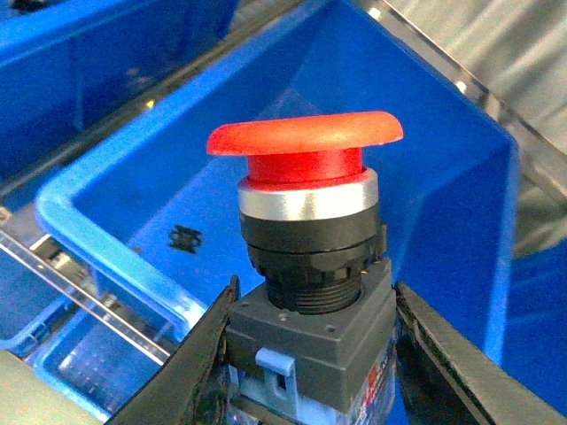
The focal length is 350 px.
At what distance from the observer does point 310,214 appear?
2.72 inches

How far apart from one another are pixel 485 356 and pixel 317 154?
5.2 cm

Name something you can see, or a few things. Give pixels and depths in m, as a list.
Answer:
- red button (306, 142): 0.064 m

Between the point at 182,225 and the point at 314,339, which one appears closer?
the point at 314,339

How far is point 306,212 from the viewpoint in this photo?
0.226 ft

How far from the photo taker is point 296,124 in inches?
2.58

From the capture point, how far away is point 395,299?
0.087m

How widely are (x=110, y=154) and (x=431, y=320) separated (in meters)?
0.211

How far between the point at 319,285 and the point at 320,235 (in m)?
0.011

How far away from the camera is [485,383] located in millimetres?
63

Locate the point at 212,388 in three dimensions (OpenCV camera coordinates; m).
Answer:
(-0.014, 0.034, 0.070)

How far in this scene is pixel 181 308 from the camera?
7.48 inches

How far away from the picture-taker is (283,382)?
77 millimetres

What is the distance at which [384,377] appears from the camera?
87 millimetres

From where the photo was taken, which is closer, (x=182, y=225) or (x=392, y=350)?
(x=392, y=350)

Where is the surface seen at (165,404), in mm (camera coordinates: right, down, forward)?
(-21, 33, 62)

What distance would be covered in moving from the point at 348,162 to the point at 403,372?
0.052 metres
